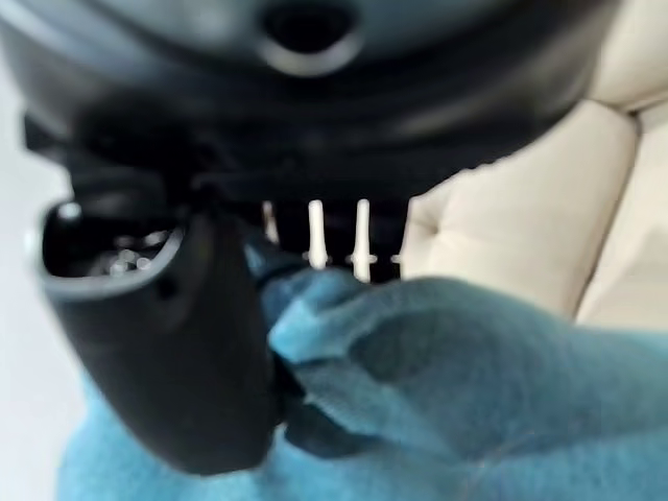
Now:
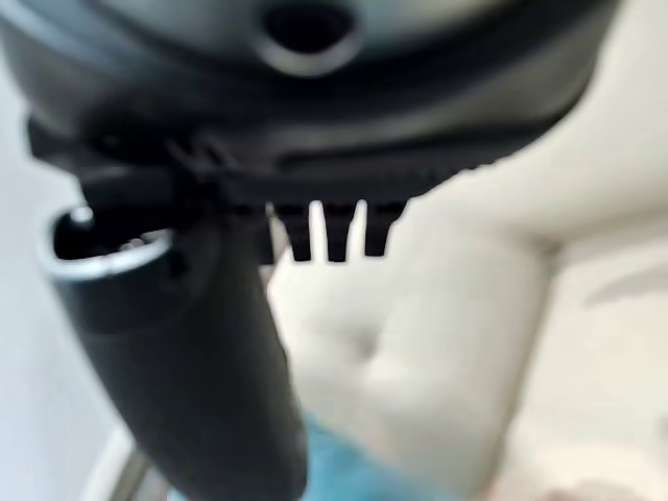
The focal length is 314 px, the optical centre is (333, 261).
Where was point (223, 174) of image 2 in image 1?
on the gripper
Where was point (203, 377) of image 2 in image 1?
on the gripper
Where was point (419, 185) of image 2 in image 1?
on the gripper
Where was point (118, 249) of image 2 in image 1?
on the gripper
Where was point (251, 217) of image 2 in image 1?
on the gripper
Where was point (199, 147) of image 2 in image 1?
on the gripper
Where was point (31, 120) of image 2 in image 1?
on the gripper
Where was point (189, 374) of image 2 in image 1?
on the gripper
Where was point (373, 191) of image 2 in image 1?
on the gripper
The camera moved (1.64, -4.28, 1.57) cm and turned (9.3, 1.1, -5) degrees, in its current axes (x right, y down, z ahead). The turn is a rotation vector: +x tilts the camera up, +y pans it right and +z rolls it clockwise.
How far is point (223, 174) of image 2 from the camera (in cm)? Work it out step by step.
Same point in image 1: it moves with the camera, so can't triangulate
Estimated depth: about 6.1 cm
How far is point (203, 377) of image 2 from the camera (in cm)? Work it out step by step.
Same point in image 1: it moves with the camera, so can't triangulate
Estimated depth: about 7.1 cm
